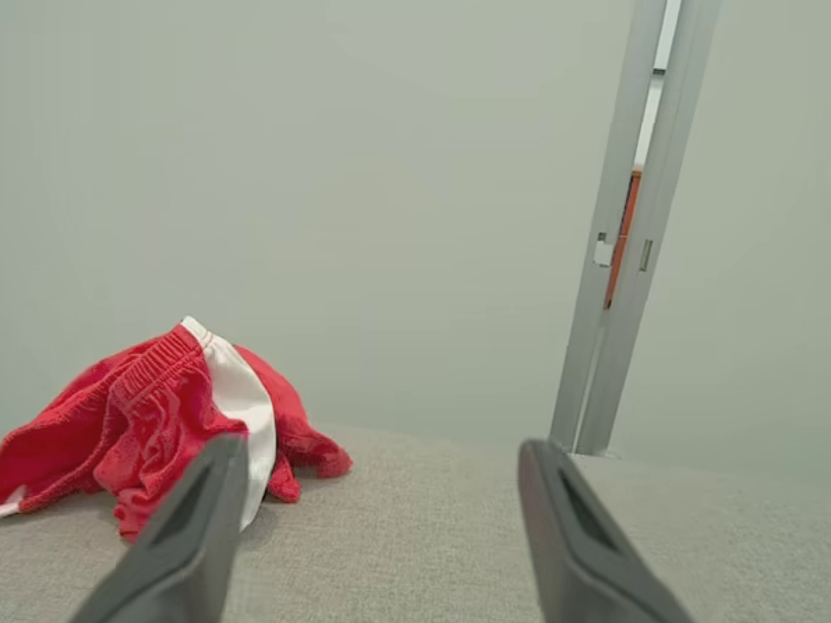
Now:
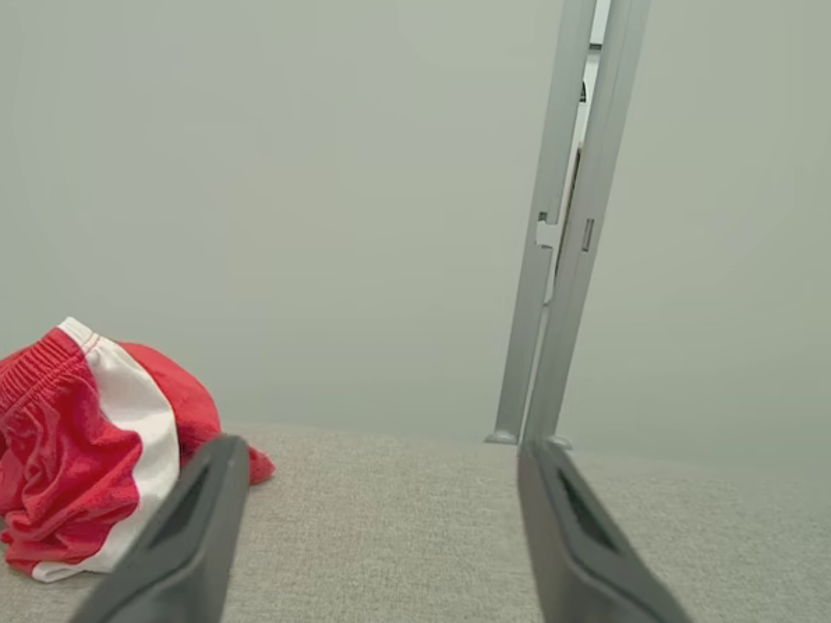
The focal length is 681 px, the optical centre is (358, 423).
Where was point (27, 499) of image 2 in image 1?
[144, 477]
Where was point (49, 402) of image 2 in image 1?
[173, 390]
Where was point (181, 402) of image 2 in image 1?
[277, 397]
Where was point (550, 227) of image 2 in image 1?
[607, 247]
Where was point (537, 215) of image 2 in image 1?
[596, 235]
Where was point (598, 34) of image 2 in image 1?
[663, 59]
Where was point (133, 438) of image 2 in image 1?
[240, 426]
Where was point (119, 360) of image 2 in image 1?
[229, 356]
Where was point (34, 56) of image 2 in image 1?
[127, 79]
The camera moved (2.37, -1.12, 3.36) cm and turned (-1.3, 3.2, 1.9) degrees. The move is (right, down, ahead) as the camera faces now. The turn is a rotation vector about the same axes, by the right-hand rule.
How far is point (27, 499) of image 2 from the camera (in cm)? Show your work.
Match in image 1: (144, 477)
Lens distortion: small
Corrected for the turn = (144, 477) rotated by (1.3, -3.2, -1.9) degrees = (104, 470)
Parallax in x = 104 - 27 = 77 px
Pixels from centre = 104 - 358 = -254 px
Depth = (focal length * move right - pixels from centre * move ahead) / parallax = (681 * 2.37 - (-254) * 3.36) / 77 = (1613.97 - (-853.44)) / 77 = 2467.41 / 77 = 32.0 cm
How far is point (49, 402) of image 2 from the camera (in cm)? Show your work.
Match in image 1: (173, 390)
Lens distortion: small
Corrected for the turn = (173, 390) rotated by (1.3, -3.2, -1.9) degrees = (130, 381)
Parallax in x = 130 - 49 = 81 px
Pixels from centre = 130 - 358 = -228 px
Depth = (focal length * move right - pixels from centre * move ahead) / parallax = (681 * 2.37 - (-228) * 3.36) / 81 = (1613.97 - (-766.08)) / 81 = 2380.05 / 81 = 29.4 cm
